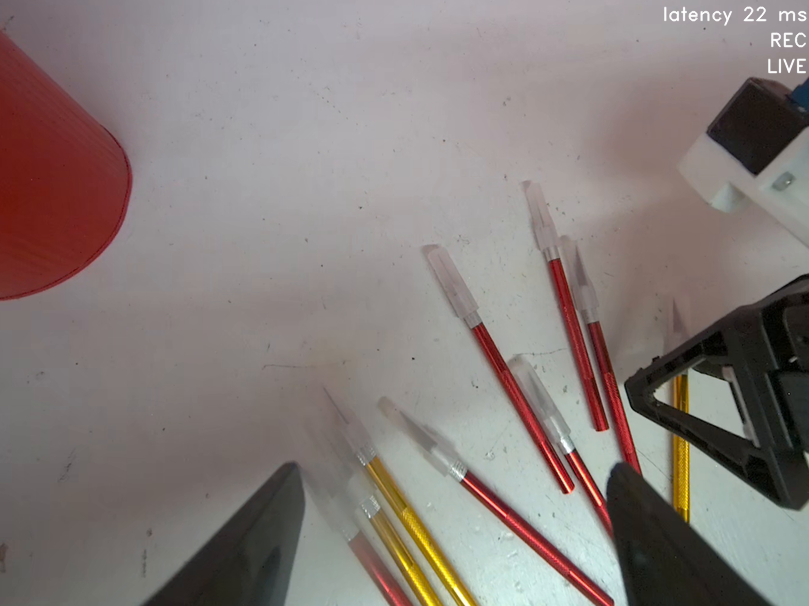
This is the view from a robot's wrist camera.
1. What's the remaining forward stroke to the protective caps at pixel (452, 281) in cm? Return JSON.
{"result_cm": 13.9}
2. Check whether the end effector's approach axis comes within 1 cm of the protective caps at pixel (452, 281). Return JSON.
{"result": false}
